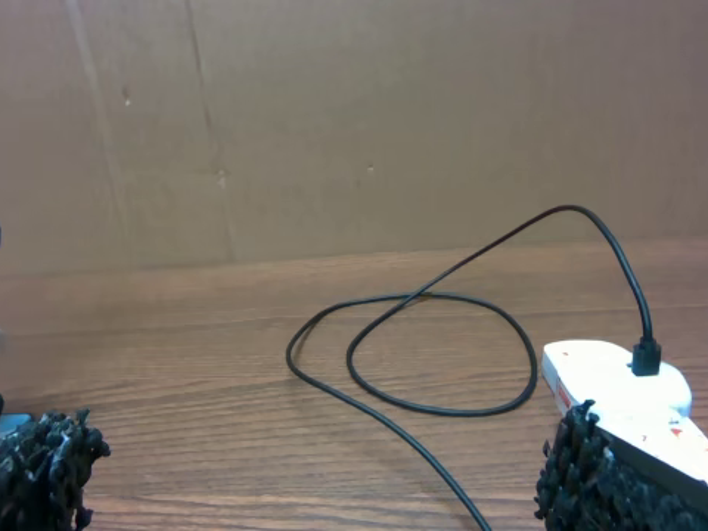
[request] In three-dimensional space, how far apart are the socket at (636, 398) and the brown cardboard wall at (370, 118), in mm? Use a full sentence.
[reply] Measured point to point, the socket at (636, 398) and the brown cardboard wall at (370, 118) are 395 millimeters apart.
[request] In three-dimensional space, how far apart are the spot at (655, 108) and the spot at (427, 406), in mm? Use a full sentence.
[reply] Measured point to point, the spot at (655, 108) and the spot at (427, 406) are 436 millimeters apart.
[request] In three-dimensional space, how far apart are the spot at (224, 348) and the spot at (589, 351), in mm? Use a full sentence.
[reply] Measured point to point, the spot at (224, 348) and the spot at (589, 351) are 310 millimeters apart.
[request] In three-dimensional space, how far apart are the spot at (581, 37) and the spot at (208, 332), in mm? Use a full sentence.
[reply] Measured point to point, the spot at (581, 37) and the spot at (208, 332) are 499 millimeters apart.
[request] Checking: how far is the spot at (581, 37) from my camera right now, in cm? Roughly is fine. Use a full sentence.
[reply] Along the camera's viewing axis, the spot at (581, 37) is 52 centimeters out.
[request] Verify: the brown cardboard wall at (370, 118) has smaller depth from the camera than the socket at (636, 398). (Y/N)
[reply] N
